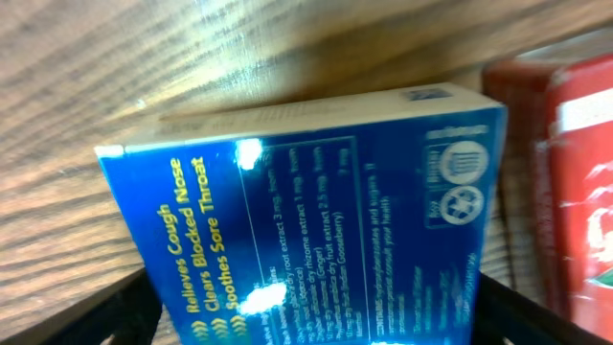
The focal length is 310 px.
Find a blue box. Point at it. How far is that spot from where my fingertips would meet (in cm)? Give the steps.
Where the fingertips would meet: at (303, 285), depth: about 9.5 cm
Blue box: at (305, 206), depth: about 6.2 cm
Ahead = object depth - fingertip depth = 6.2 - 9.5 = -3.3 cm
Right of the fingertips: about 0.0 cm
Down from the fingertips: about -2.8 cm
Straight-line distance = sqrt(ahead^2 + right^2 + down^2) = sqrt((-3.3)^2 + 0.0^2 + (-2.8)^2) = 4.3 cm
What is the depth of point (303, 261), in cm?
6.7
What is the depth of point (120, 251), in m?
0.107
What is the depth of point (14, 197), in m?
0.099
